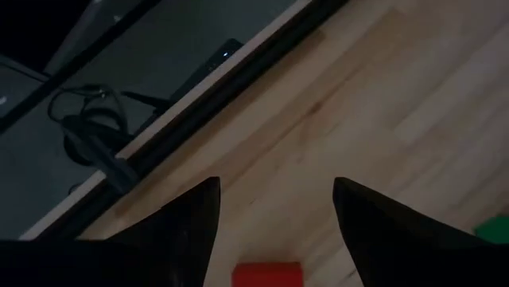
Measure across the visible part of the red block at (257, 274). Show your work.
Physical size ~ 6.0 cm
Edges: (232, 274), (302, 274)
Size in the image = 302 - 232 = 70 px
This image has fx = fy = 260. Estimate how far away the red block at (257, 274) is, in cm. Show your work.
Depth = focal length * physical size / size in the image = 260 * 6.0 / 70 = 22.3 cm
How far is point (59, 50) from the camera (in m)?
1.28
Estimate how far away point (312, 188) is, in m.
0.25
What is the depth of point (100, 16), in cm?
129.5
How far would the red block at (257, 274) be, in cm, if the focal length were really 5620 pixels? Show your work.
Depth = focal length * physical size / size in the image = 5620 * 6.0 / 70 = 481.7 cm
